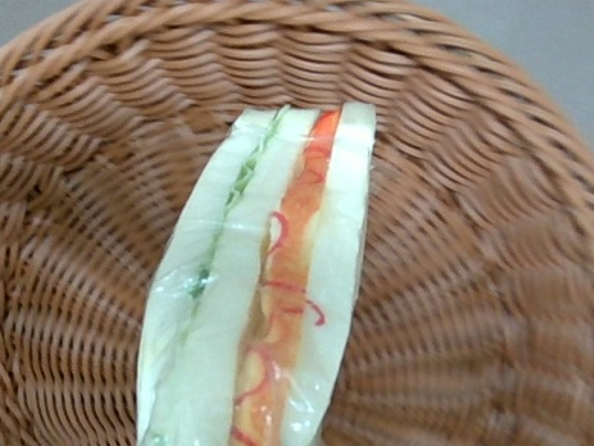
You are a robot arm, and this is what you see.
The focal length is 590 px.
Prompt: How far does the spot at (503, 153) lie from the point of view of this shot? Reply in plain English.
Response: Somewhere near 21.4 centimeters.

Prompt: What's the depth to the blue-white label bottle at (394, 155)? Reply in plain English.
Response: I can't find the blue-white label bottle in this picture.

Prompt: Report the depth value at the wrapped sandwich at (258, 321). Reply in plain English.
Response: Close to 13.3 centimeters.

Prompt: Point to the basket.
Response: (12, 292)

